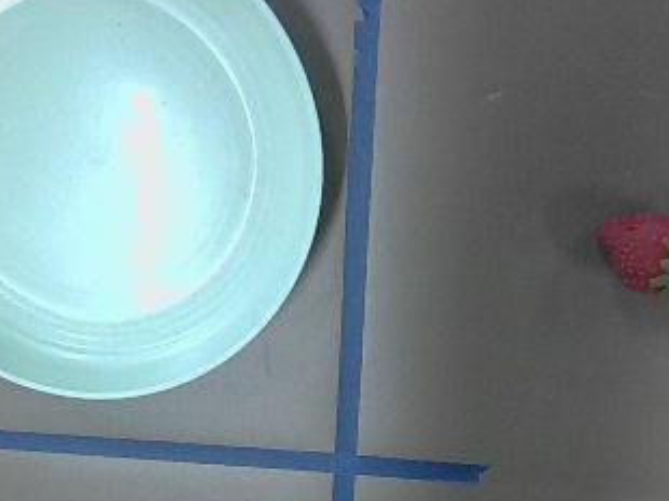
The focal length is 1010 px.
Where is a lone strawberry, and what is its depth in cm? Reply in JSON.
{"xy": [644, 247], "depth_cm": 38.0}
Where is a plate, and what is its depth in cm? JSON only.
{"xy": [85, 143], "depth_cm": 41.4}
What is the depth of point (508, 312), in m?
0.421
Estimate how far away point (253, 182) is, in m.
0.407
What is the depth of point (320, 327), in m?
0.434
